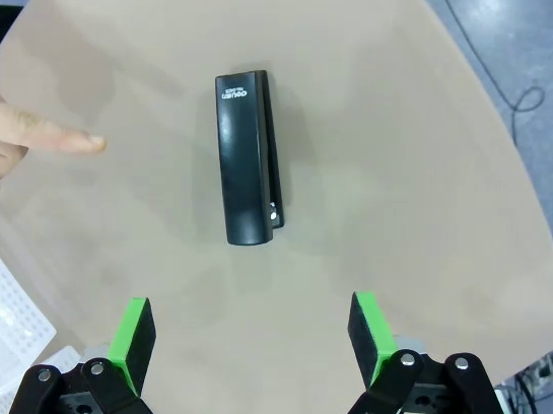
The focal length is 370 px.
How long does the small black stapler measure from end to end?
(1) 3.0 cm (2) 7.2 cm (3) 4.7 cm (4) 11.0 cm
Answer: (4)
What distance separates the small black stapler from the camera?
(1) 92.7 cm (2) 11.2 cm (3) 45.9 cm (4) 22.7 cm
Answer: (4)
